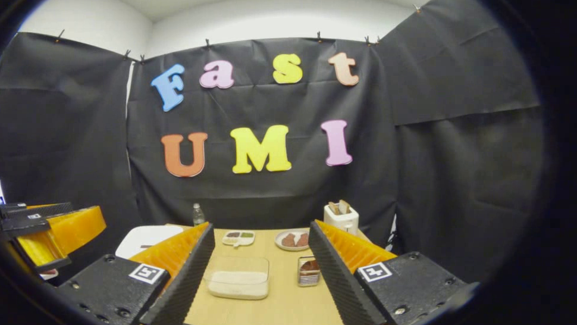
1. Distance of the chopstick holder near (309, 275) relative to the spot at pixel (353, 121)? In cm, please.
96.1 cm.
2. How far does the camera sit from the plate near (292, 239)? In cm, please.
84.3 cm.
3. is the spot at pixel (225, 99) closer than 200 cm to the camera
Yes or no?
Yes.
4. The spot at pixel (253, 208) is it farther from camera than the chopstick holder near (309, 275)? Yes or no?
Yes.
